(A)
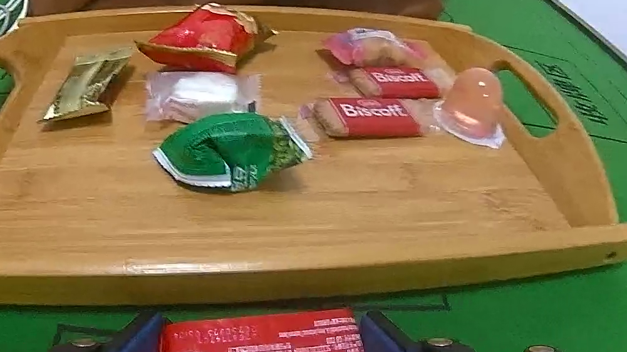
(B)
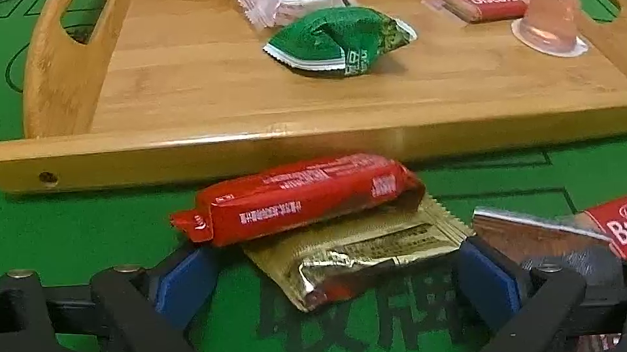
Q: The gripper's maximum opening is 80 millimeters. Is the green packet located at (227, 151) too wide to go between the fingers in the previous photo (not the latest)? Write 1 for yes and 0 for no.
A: 0
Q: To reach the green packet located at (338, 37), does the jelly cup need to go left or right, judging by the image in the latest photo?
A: Left.
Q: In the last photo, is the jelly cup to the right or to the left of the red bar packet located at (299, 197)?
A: Right.
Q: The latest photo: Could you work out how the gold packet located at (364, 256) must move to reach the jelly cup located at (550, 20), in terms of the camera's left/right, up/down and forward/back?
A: 118 millimeters to the right, 105 millimeters up, 114 millimeters forward.
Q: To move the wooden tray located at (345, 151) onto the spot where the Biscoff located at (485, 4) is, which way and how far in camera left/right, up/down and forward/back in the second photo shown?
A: 90 millimeters to the right, 87 millimeters up, 108 millimeters forward.
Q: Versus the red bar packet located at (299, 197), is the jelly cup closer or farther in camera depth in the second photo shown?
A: Farther.
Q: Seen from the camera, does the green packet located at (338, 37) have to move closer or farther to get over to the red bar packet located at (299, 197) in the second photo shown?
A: Closer.
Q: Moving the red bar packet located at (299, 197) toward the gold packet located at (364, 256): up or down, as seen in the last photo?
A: Down.
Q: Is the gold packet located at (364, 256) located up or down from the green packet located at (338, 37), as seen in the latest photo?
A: Down.
